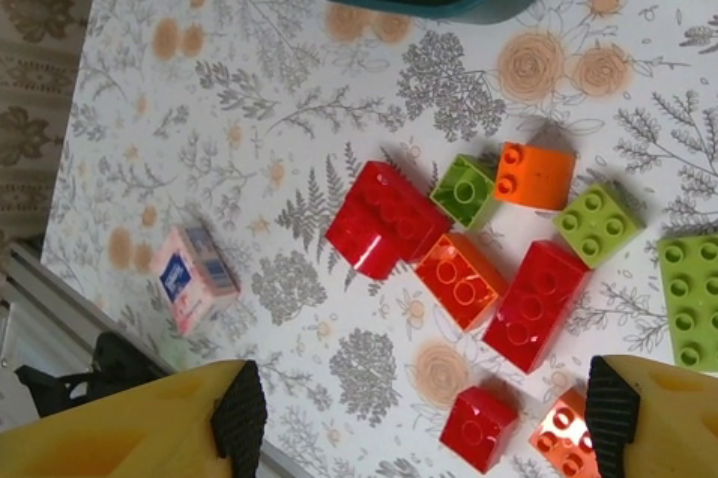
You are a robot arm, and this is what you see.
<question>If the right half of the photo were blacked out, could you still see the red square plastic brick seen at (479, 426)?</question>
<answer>No</answer>
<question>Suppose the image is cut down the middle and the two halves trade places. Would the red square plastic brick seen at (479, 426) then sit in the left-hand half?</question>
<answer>Yes</answer>
